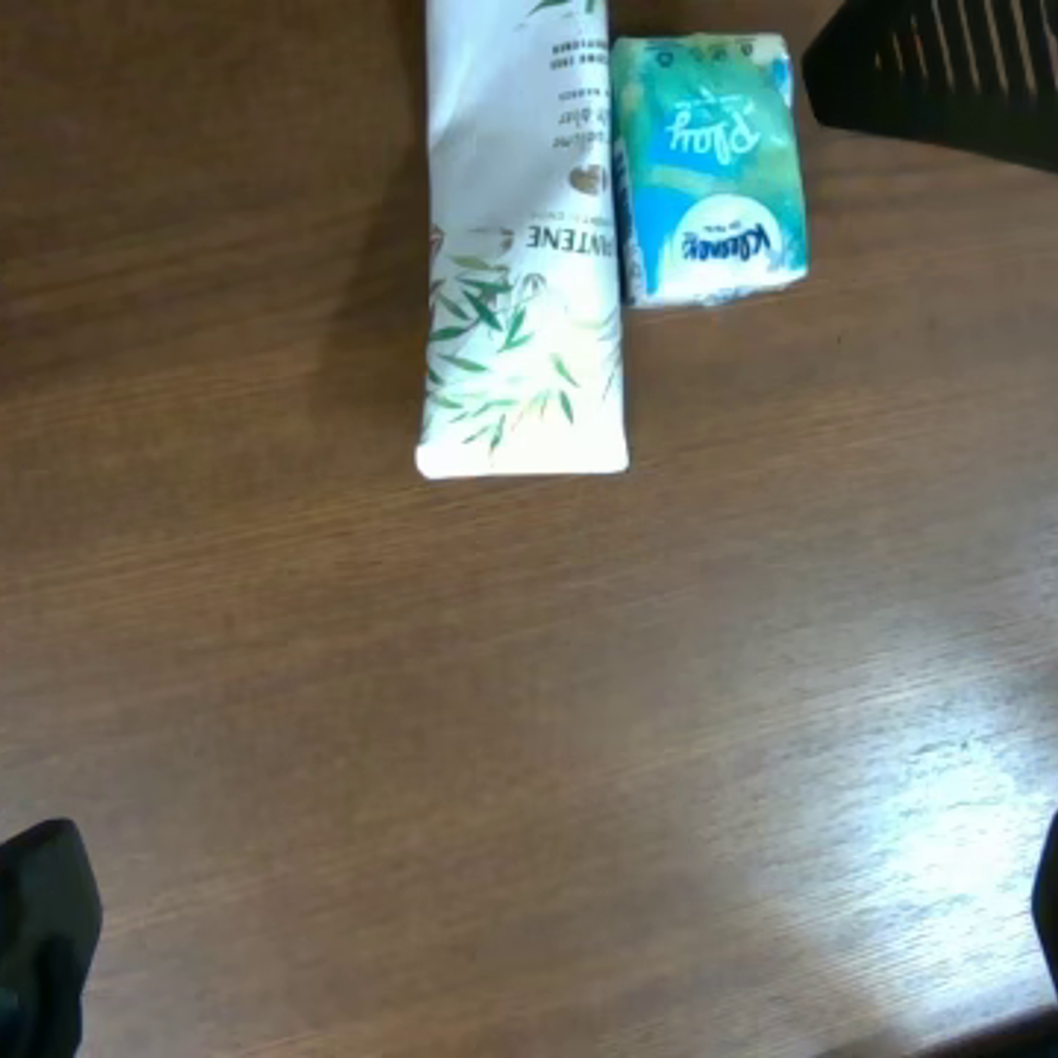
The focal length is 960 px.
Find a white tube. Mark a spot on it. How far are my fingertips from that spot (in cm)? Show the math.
Where the fingertips would meet: pixel (563, 869), depth ≈ 9.5 cm
White tube: pixel (521, 292), depth ≈ 26.2 cm
Forward = object depth − fingertip depth = 26.2 − 9.5 = 16.7 cm
Right of the fingertips ≈ -1.3 cm
Down from the fingertips ≈ -9.9 cm
Distance = √(forward² + right² + down²) = √(16.7² + (-1.3)² + (-9.9)²) = 19.5 cm
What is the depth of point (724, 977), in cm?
34.4
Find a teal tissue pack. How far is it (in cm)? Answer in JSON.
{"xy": [709, 189], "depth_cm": 28.3}
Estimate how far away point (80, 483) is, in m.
0.280
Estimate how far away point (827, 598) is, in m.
0.337
